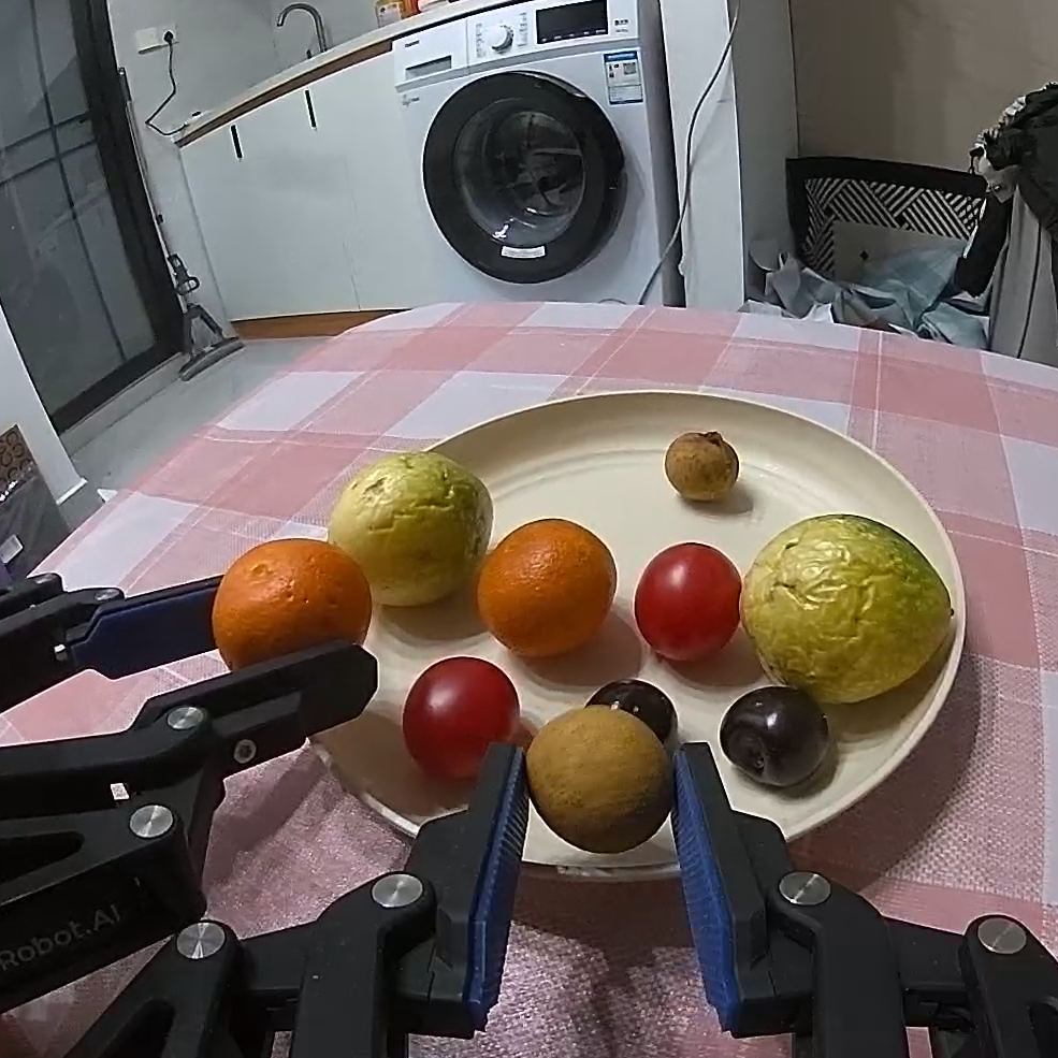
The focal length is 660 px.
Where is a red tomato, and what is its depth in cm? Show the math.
Position in the image: (685, 599)
Opposite edges: (687, 542), (687, 664)
Size in the image = 664 - 542 = 122 px
True size ≈ 3.3 cm
Distance from the camera = focal length × true size / size in the image = 660 × 3.3 / 122 = 17.9 cm
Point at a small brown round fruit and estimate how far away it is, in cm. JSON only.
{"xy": [599, 779], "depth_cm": 11.2}
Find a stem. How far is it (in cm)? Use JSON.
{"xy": [713, 437], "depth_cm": 22.9}
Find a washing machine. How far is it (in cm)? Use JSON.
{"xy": [544, 154], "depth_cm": 124.3}
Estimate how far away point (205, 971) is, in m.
0.06
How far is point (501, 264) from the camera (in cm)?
129.8
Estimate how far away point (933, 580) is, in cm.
14.8
